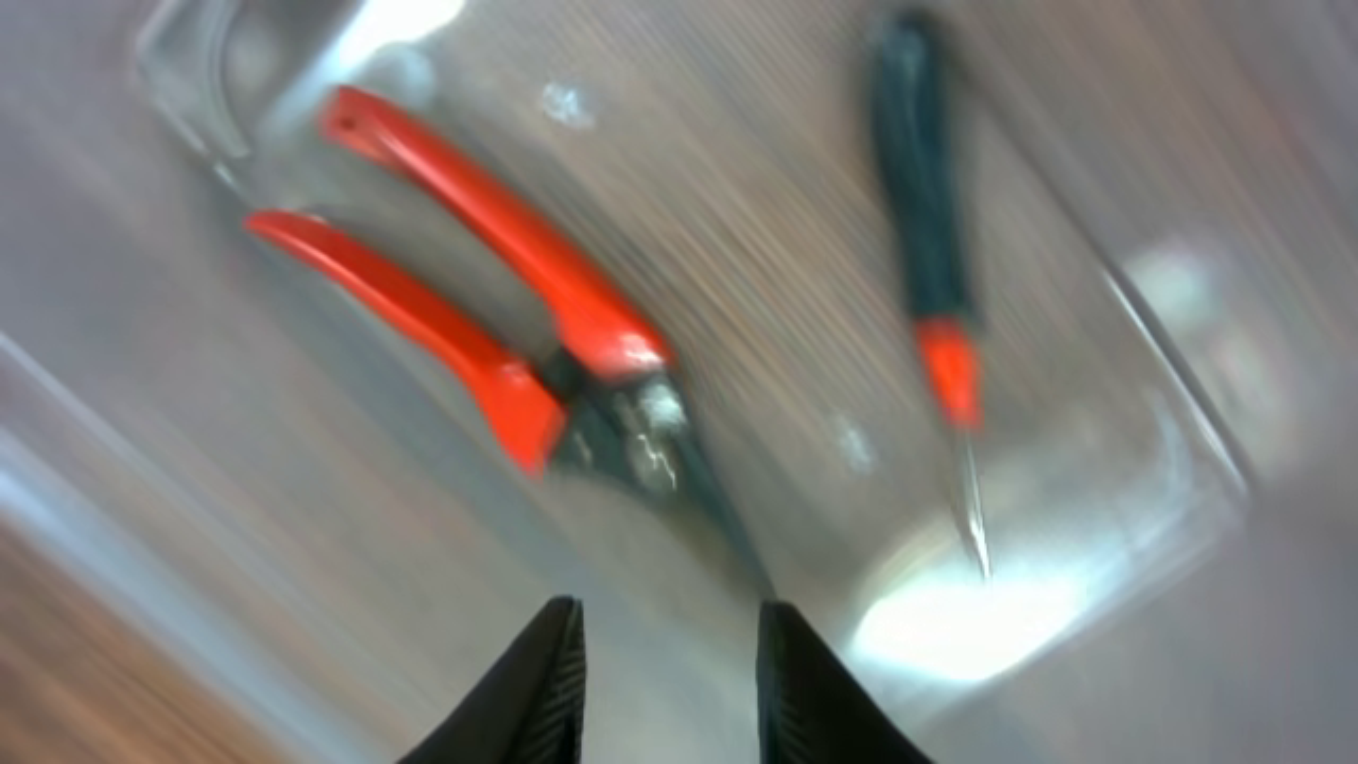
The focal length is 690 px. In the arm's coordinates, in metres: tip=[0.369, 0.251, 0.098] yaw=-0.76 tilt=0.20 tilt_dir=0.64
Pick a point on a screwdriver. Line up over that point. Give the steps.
Screwdriver: at (913, 147)
Where the gripper would land: (663, 436)
Error right in the image ≈ 0.062 m
Error up in the image ≈ 0.073 m
Image right, in the arm's axes = (cos(yaw), sin(yaw)) = (cos(-0.76), sin(-0.76)) = (0.725, -0.689)
Image up, in the arm's axes = (-sin(yaw), cos(yaw)) = (0.689, 0.725)
Move = error right × image right + error up × image up = 0.062 × (0.725, -0.689) + 0.073 × (0.689, 0.725) = (0.095, 0.010) m
New position = tip + move = (0.369, 0.251) + (0.095, 0.010) = (0.464, 0.261) m
Distance to move = √(0.095² + 0.010²) = 0.096 m
Lined up already (within 0.02 m)? 0.096 ≥ 0.02, so no
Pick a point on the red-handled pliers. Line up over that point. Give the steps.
Red-handled pliers: at (586, 412)
Where the gripper would land: (663, 436)
Error right in the image ≈ -0.020 m
Error up in the image ≈ 0.008 m
Image right, in the arm's axes = (cos(yaw), sin(yaw)) = (cos(-0.76), sin(-0.76)) = (0.725, -0.689)
Image up, in the arm's axes = (-sin(yaw), cos(yaw)) = (0.689, 0.725)
Move = error right × image right + error up × image up = -0.020 × (0.725, -0.689) + 0.008 × (0.689, 0.725) = (-0.009, 0.020) m
New position = tip + move = (0.369, 0.251) + (-0.009, 0.020) = (0.360, 0.271) m
Distance to move = √((-0.009)² + 0.020²) = 0.022 m
Lined up already (within 0.02 m)? 0.022 ≥ 0.02, so no
